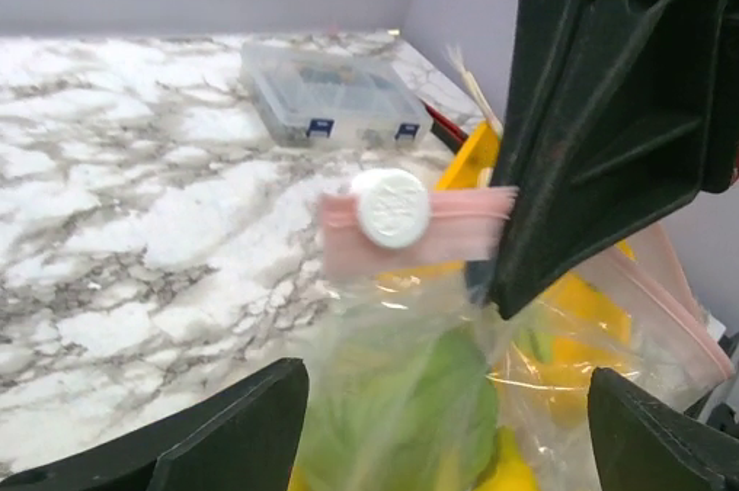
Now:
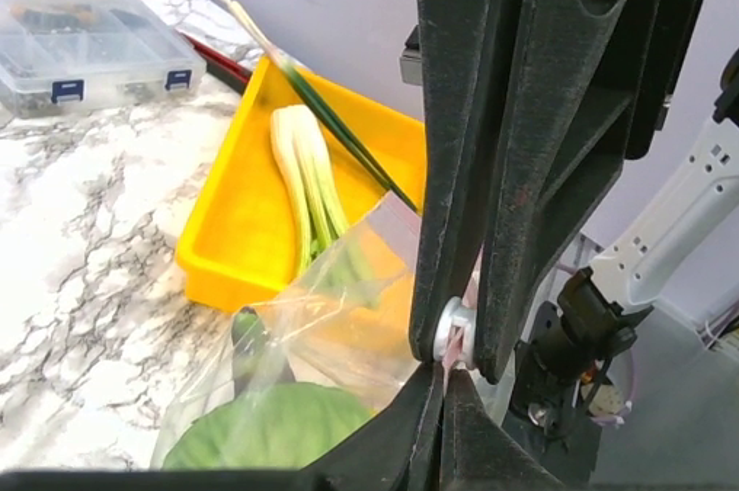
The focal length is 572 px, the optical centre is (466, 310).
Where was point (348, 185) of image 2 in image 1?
hidden
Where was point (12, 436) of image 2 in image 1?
hidden
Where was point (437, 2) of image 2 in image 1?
moved
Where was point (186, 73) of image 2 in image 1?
[415, 127]
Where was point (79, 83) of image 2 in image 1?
[330, 123]
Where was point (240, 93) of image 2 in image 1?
[455, 152]
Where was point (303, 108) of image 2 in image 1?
hidden
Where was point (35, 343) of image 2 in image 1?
[245, 327]
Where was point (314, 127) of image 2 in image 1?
hidden
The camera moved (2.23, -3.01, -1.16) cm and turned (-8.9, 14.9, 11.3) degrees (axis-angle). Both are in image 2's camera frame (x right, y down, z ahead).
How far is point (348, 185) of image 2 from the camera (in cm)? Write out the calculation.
Match in image 1: hidden, so can't triangulate
Depth ≈ 69.8 cm
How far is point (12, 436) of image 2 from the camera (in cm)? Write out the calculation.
Match in image 1: hidden, so can't triangulate
Depth ≈ 36.3 cm
